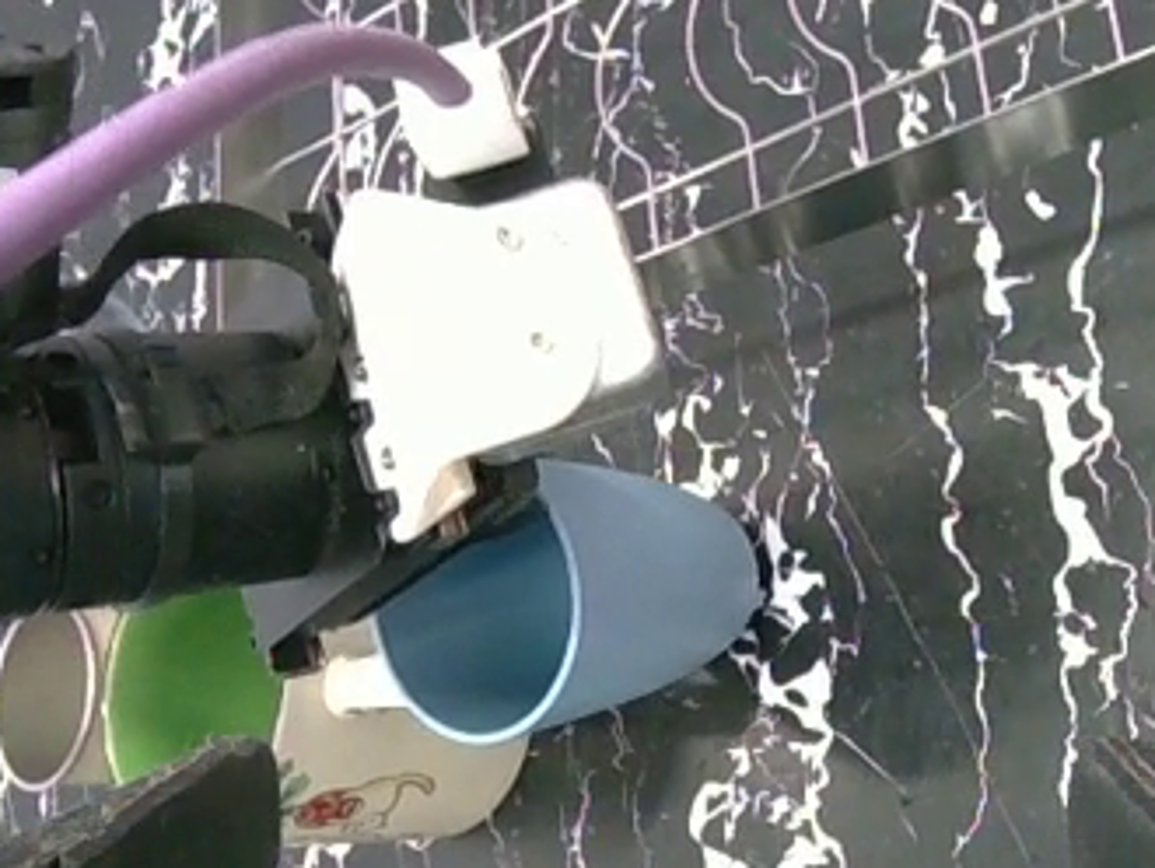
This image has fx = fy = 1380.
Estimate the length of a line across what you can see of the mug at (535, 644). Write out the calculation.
True span ≈ 10.5 cm
Opposite edges: (439, 731), (699, 497)
Span in pixels = √((699 - 439)² + (731 - 497)²) = 350 px
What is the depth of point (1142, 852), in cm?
12.6
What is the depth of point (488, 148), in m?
0.245
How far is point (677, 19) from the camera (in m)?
0.500
